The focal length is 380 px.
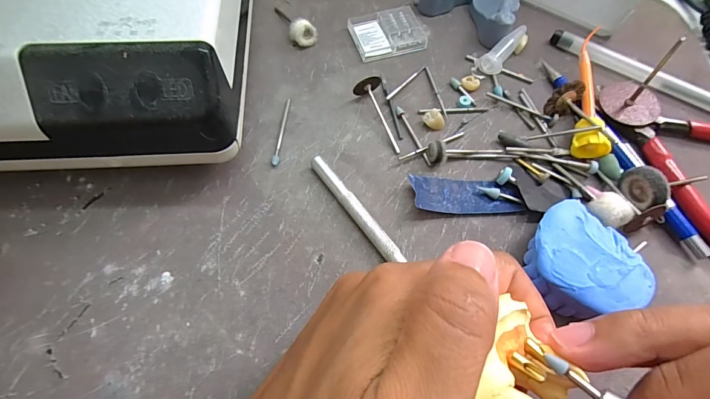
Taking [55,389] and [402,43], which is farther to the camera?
[402,43]

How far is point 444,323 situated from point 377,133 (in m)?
0.15

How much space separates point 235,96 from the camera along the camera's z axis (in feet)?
0.61

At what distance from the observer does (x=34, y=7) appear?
15.9 centimetres

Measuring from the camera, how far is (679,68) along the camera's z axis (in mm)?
253

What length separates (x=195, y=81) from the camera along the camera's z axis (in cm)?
15.5

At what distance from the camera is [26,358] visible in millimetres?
161

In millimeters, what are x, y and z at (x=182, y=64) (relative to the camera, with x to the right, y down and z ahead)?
(-68, -54, 152)

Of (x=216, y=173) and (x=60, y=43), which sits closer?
(x=60, y=43)

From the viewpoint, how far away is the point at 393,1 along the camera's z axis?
0.887 feet

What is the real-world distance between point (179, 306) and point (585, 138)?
221mm

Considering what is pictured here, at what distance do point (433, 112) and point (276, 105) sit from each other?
0.09m

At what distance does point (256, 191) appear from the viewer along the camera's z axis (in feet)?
0.66

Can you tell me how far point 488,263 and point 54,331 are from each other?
182 millimetres

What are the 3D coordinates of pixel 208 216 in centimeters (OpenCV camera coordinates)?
(-7.4, 0.8, 19.4)

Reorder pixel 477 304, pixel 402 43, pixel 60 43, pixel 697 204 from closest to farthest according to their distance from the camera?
pixel 477 304 < pixel 60 43 < pixel 697 204 < pixel 402 43

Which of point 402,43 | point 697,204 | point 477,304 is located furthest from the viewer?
point 402,43

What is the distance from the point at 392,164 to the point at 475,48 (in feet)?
0.35

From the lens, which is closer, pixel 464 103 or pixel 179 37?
pixel 179 37

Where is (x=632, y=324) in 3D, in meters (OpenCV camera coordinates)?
(0.078, 0.035, 0.107)

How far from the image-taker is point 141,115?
0.517 feet

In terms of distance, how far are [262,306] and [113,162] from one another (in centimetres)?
9.7

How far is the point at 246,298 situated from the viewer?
17.7 centimetres
